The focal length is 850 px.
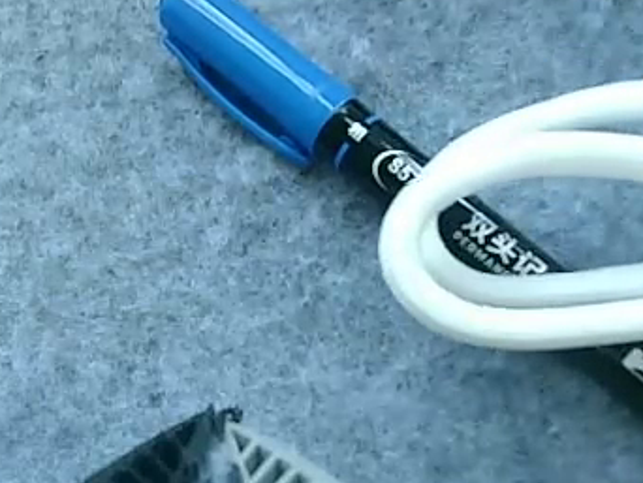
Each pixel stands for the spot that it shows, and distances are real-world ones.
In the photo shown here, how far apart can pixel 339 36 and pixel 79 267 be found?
6.2cm

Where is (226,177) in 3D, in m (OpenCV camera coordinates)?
(-0.017, -0.011, 0.151)

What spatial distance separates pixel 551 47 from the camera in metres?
0.148

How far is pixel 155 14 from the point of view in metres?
0.164

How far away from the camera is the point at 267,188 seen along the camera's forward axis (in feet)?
0.489

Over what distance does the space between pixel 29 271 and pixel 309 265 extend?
0.052m

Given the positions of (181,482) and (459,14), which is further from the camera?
(459,14)

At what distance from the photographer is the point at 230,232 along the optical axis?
0.148m

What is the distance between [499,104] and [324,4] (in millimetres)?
35

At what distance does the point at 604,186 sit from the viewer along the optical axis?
14.8 centimetres

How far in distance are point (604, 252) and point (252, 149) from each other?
62 millimetres

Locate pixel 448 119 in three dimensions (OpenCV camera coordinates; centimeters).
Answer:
(2.1, -2.0, 14.7)

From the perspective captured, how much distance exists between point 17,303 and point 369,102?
2.88 inches

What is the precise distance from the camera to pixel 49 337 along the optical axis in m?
0.149

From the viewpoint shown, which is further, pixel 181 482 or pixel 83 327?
pixel 83 327

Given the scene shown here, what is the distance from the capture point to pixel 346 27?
0.504 feet

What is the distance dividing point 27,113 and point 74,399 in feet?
0.181

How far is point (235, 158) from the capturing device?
15.1 centimetres

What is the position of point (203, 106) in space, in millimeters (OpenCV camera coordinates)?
(-22, -25, 156)

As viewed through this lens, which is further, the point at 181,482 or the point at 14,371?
the point at 14,371

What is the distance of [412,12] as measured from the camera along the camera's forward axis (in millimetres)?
153
